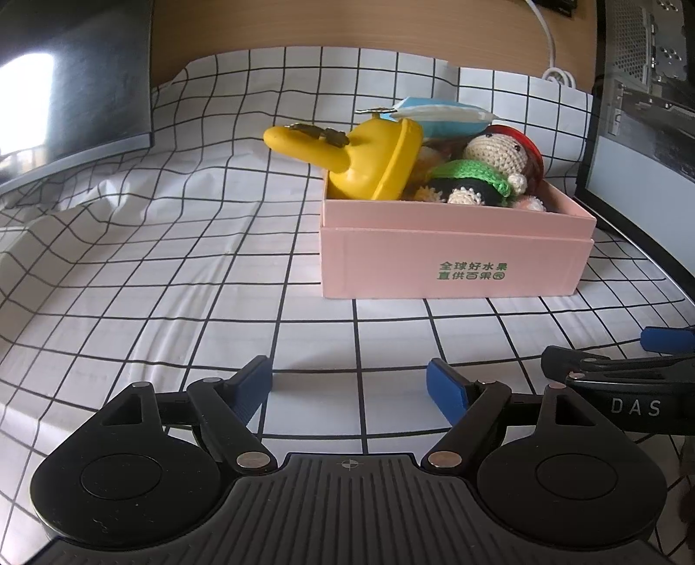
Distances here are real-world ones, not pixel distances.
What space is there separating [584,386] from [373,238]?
0.134 metres

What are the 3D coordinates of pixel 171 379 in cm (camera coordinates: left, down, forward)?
(10.1, 5.3, 15.5)

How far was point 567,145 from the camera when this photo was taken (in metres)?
0.346

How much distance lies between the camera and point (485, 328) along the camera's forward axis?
19.5 centimetres

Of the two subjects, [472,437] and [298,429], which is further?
[298,429]

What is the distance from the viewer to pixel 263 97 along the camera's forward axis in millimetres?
345

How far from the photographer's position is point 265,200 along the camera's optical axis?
0.354 m

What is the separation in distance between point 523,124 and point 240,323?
1.335 ft

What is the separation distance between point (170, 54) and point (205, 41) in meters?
0.061

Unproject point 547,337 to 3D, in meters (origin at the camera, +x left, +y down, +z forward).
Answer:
(-0.130, 0.035, 0.187)

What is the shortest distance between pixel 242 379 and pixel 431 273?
134 mm

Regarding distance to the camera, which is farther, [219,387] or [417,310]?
[417,310]

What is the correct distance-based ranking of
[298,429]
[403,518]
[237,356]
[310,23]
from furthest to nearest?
[310,23] > [237,356] > [298,429] > [403,518]

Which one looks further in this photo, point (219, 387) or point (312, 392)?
point (312, 392)

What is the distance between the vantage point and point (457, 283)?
0.207m

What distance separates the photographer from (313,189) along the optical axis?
363 millimetres

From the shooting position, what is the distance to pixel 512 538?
0.117ft

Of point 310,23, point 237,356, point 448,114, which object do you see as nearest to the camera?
point 237,356

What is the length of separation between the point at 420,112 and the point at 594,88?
0.997 feet

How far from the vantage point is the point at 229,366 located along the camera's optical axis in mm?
167

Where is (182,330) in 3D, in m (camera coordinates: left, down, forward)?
(0.109, 0.030, 0.186)

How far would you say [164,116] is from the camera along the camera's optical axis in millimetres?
341

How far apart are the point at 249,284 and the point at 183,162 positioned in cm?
22.6
